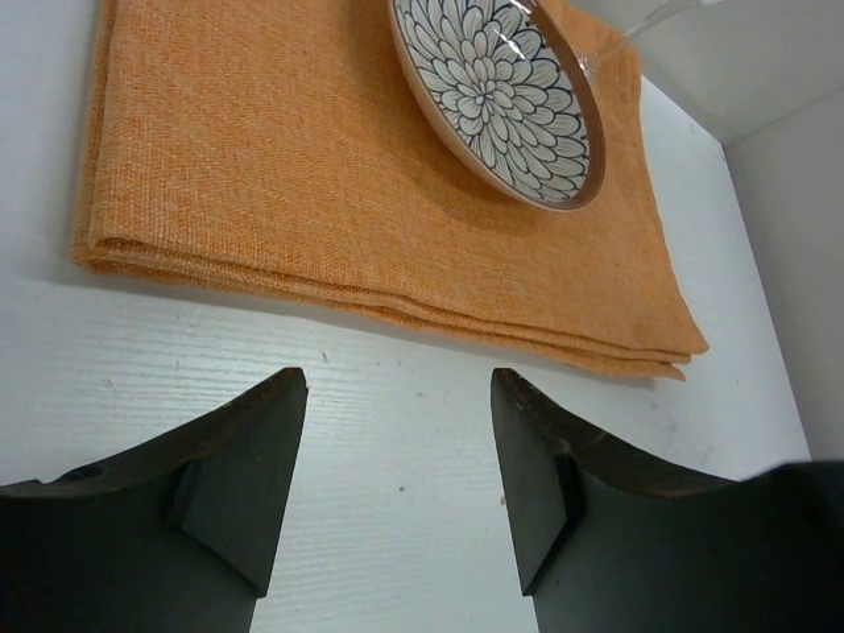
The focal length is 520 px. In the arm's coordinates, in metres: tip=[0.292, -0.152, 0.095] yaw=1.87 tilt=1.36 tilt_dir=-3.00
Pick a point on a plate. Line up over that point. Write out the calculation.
Plate: pixel (496, 79)
Going straight down, the gripper lands at: (278, 433)
Gap right in the image ≈ 0.126 m
Gap up in the image ≈ 0.273 m
Image right, in the arm's axes = (cos(yaw), sin(yaw)) = (cos(1.87), sin(1.87)) = (-0.295, 0.956)
Image up, in the arm's axes = (-sin(yaw), cos(yaw)) = (-0.956, -0.295)
Move = gap right × image right + gap up × image up = 0.126 × (-0.295, 0.956) + 0.273 × (-0.956, -0.295) = (-0.298, 0.040) m
Target = tip + move = (0.292, -0.152) + (-0.298, 0.040) = (-0.006, -0.112) m
Length of the move = √((-0.298)² + 0.040²) = 0.301 m
Already lined up (within 0.02 m)? 0.301 ≥ 0.02, so no
